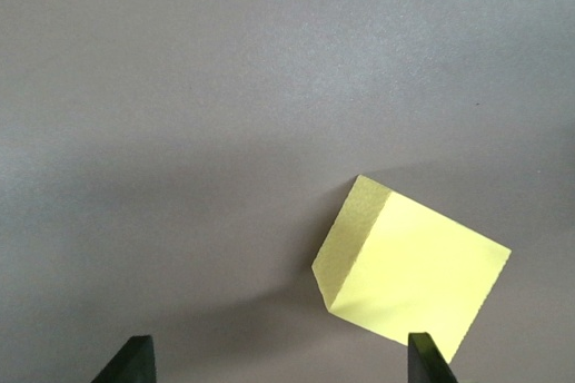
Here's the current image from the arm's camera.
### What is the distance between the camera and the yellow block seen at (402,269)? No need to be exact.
19 cm

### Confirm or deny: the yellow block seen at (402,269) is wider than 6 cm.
yes

